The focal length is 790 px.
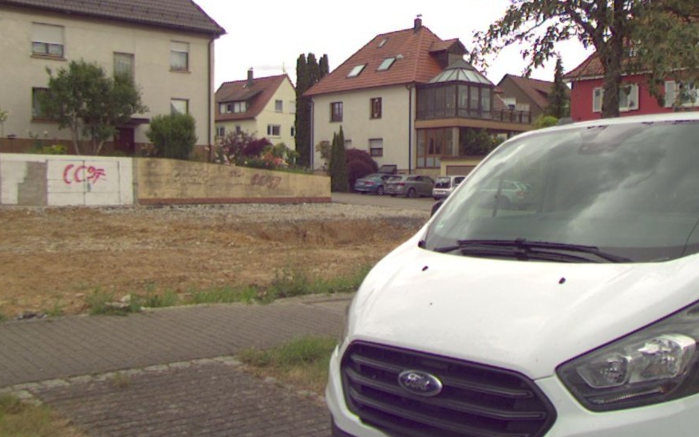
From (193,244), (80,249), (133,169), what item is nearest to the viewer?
(80,249)

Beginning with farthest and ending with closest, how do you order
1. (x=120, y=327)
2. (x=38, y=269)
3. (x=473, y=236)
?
(x=38, y=269) → (x=120, y=327) → (x=473, y=236)

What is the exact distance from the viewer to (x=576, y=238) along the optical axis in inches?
129

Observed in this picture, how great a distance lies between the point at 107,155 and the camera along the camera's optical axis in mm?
33605

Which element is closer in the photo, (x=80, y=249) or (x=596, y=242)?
(x=596, y=242)

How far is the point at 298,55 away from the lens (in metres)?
65.2

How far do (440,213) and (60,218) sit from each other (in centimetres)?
2496

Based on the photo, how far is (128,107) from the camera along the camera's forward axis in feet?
115

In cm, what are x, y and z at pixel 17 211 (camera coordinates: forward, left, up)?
(2985, 1255, 25)

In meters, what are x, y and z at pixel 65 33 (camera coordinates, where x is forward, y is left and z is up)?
(35.69, 12.92, 8.12)

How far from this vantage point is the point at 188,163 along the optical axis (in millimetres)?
36092

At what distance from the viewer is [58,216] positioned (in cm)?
2773

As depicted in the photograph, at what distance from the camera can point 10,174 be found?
31033 millimetres

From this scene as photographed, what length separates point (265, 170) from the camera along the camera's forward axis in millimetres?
38815

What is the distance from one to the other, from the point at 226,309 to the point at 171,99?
32911 mm

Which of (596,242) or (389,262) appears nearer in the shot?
(596,242)

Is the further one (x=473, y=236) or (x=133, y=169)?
(x=133, y=169)

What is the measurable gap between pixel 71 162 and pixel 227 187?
24.6 ft

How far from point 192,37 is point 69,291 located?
31.3 m

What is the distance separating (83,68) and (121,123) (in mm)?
5064

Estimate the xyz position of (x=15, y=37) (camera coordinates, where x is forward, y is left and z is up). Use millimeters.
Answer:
(34301, 14583, 7630)

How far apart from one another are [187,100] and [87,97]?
6.82 metres

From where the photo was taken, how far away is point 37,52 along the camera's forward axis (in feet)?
115
